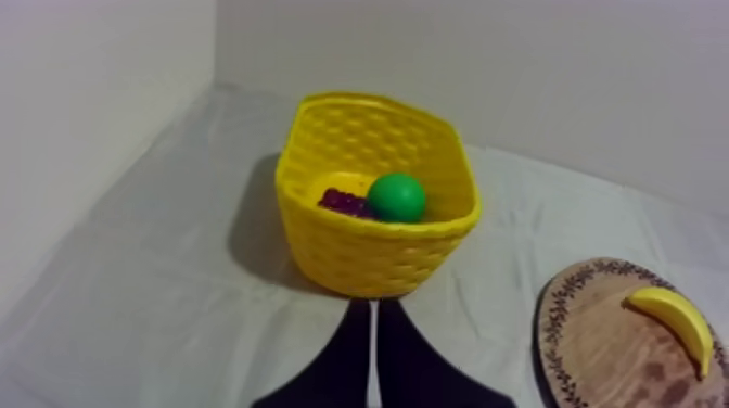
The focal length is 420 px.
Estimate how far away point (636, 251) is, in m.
0.514
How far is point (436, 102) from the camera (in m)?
0.666
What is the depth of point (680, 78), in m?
0.536
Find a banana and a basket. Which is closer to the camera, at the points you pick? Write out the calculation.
Banana: at (656, 301), depth ≈ 40.4 cm
Basket: at (362, 138), depth ≈ 53.4 cm
Compare the depths: 40.4 < 53.4
Closer: banana
